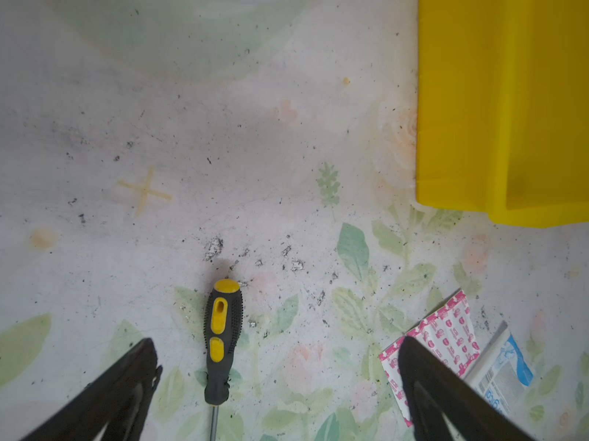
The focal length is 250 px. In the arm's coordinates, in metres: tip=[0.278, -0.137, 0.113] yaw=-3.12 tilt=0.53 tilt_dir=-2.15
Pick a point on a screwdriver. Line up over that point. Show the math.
Screwdriver: pixel (222, 313)
Where the gripper would land: (239, 286)
Offset right in the image ≈ -0.012 m
Offset up in the image ≈ -0.015 m
Image right, in the arm's axes = (cos(yaw), sin(yaw)) = (cos(-3.12), sin(-3.12)) = (-1.000, -0.022)
Image up, in the arm's axes = (-sin(yaw), cos(yaw)) = (0.022, -1.000)
Move = offset right × image right + offset up × image up = -0.012 × (-1.000, -0.022) + (-0.015) × (0.022, -1.000) = (0.012, 0.015) m
Goal = tip + move = (0.278, -0.137) + (0.012, 0.015) = (0.290, -0.122) m
Distance to move = √(0.012² + 0.015²) = 0.019 m
Lined up to begin with (within 0.02 m)? 0.019 < 0.02, so yes
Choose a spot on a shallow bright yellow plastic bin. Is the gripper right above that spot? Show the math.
Shallow bright yellow plastic bin: pixel (502, 162)
Where the gripper would land: (239, 286)
Offset right in the image ≈ 0.166 m
Offset up in the image ≈ 0.079 m
Image right, in the arm's axes = (cos(yaw), sin(yaw)) = (cos(-3.12), sin(-3.12)) = (-1.000, -0.022)
Image up, in the arm's axes = (-sin(yaw), cos(yaw)) = (0.022, -1.000)
Move = offset right × image right + offset up × image up = 0.166 × (-1.000, -0.022) + 0.079 × (0.022, -1.000) = (-0.164, -0.083) m
Goal = tip + move = (0.278, -0.137) + (-0.164, -0.083) = (0.114, -0.220) m
Distance to move = √((-0.164)² + (-0.083)²) = 0.184 m
Lined up (within 0.02 m)? 0.184 ≥ 0.02, so no
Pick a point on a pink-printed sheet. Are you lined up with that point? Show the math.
Pink-printed sheet: pixel (443, 331)
Where the gripper would land: (239, 286)
Offset right in the image ≈ 0.218 m
Offset up in the image ≈ -0.073 m
Image right, in the arm's axes = (cos(yaw), sin(yaw)) = (cos(-3.12), sin(-3.12)) = (-1.000, -0.022)
Image up, in the arm's axes = (-sin(yaw), cos(yaw)) = (0.022, -1.000)
Move = offset right × image right + offset up × image up = 0.218 × (-1.000, -0.022) + (-0.073) × (0.022, -1.000) = (-0.220, 0.068) m
Goal = tip + move = (0.278, -0.137) + (-0.220, 0.068) = (0.058, -0.069) m
Distance to move = √((-0.220)² + 0.068²) = 0.230 m
Lined up (within 0.02 m)? 0.230 ≥ 0.02, so no
